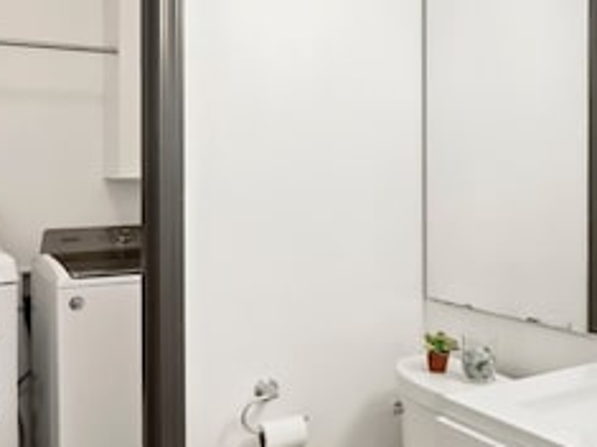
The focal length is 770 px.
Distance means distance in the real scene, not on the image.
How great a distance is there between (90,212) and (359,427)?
179cm

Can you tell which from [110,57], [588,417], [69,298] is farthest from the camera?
[110,57]

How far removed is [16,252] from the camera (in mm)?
3375

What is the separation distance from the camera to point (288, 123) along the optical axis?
198 cm

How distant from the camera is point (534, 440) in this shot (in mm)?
1215

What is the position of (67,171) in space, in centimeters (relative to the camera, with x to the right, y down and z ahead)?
(-95, -23, 344)

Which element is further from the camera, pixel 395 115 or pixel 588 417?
pixel 395 115

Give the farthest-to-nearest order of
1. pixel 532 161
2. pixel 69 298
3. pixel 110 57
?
pixel 110 57
pixel 69 298
pixel 532 161

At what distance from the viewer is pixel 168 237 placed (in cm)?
185

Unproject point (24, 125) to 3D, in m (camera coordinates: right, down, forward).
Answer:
(-1.10, -0.42, 3.36)

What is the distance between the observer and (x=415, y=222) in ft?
7.22

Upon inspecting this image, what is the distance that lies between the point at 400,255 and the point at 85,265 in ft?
4.45

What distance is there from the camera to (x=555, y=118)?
1.77 meters

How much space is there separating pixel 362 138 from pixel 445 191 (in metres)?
0.28

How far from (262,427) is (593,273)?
2.84 ft

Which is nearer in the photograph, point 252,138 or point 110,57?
point 252,138

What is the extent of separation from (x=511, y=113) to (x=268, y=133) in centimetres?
62

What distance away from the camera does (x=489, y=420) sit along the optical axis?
132 cm

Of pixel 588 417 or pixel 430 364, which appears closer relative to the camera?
pixel 588 417

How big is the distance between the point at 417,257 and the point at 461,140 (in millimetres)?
374

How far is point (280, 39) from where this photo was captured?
1.96 metres

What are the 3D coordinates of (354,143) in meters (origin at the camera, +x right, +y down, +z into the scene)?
(0.16, -0.22, 2.08)

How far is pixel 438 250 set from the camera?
7.10 ft
